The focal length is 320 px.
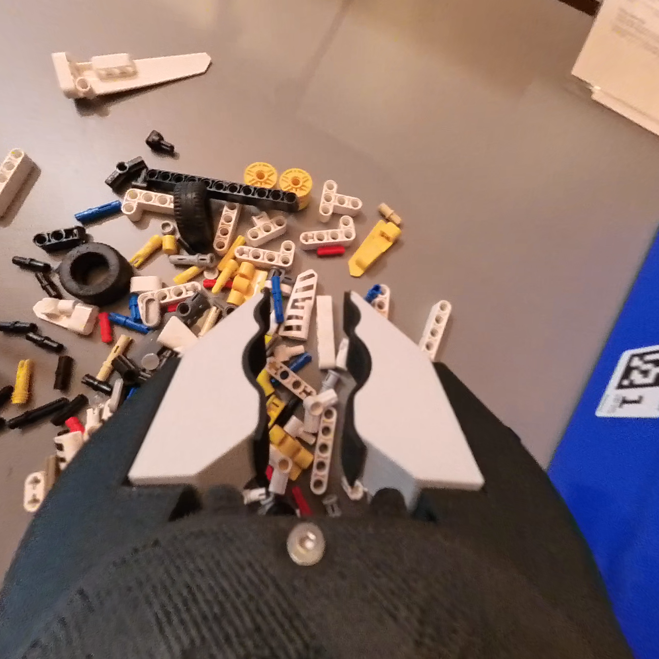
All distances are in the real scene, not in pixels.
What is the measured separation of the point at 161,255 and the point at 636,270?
0.940 feet

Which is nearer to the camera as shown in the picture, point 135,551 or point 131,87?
point 135,551

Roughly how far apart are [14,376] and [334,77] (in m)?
0.256

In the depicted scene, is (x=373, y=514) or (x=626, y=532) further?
(x=626, y=532)

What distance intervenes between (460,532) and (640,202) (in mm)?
276

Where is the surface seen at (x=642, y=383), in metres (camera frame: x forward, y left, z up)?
(0.157, -0.141, -0.024)

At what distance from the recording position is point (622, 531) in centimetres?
12.4

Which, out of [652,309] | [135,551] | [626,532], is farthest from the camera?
[652,309]

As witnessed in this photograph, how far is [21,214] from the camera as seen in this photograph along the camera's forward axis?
0.160 meters

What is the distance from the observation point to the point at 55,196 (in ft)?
0.542

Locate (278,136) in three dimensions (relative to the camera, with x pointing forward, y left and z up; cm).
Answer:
(19.6, 3.3, 12.1)

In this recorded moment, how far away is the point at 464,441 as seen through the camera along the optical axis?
0.073 m

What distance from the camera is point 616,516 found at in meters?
0.129

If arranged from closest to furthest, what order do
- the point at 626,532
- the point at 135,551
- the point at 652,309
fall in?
the point at 135,551 → the point at 626,532 → the point at 652,309

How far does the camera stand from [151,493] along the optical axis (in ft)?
0.193

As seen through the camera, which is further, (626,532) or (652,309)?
(652,309)

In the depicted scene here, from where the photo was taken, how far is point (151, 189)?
174 millimetres

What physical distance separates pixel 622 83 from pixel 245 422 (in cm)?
35.4

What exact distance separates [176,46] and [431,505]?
283mm

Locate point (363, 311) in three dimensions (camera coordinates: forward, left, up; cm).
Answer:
(11.6, -1.1, 0.7)

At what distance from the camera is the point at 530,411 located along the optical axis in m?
0.183

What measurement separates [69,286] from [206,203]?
7.6cm

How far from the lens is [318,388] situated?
0.167 metres
